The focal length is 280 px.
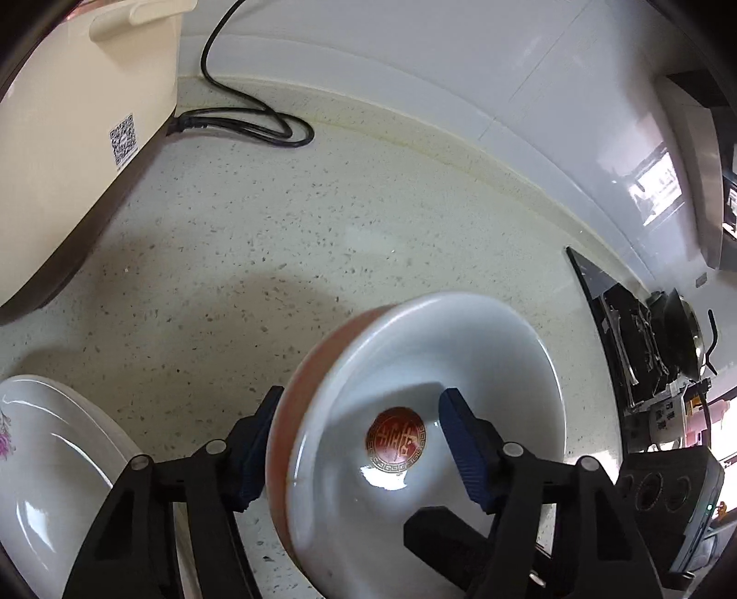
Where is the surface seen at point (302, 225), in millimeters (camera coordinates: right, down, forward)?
(-45, -65, 198)

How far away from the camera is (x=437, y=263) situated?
233 millimetres

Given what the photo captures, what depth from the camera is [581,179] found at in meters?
0.351

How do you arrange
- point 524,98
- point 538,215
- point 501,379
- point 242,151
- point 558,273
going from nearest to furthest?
point 501,379, point 242,151, point 524,98, point 558,273, point 538,215

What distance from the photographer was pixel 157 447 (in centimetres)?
10.4

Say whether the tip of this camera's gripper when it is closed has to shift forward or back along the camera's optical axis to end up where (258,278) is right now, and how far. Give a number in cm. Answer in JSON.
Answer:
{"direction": "forward", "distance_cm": 3.6}

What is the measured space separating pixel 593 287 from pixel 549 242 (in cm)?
12.0

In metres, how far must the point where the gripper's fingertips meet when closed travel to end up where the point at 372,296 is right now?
0.079

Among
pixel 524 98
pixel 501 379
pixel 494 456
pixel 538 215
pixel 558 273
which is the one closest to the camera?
pixel 494 456

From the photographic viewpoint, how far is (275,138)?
8.92 inches

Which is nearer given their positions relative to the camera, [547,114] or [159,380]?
[159,380]

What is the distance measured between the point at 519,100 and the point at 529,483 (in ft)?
1.345

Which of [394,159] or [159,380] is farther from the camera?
[394,159]

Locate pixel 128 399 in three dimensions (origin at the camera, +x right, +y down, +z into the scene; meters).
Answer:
(-0.123, 0.045, 0.106)

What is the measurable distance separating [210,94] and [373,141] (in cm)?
20.8

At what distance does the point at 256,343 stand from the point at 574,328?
1.192 ft

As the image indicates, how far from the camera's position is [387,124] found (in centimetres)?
28.9

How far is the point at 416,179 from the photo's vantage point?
28.7 cm

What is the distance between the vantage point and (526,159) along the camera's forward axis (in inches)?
13.19

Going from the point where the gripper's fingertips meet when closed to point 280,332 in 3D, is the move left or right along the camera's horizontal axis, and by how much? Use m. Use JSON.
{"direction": "left", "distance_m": 0.047}

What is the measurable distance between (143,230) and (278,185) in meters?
0.114

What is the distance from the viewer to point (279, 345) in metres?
0.154

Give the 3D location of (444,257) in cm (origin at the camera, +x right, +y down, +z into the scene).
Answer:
(7.1, -5.1, 24.1)

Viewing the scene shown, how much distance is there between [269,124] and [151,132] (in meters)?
0.150

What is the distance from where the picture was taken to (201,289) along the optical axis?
14.9 cm

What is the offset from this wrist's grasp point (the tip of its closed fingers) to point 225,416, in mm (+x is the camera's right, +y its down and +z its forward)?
(-70, 17, -4)

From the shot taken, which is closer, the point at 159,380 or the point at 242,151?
the point at 159,380
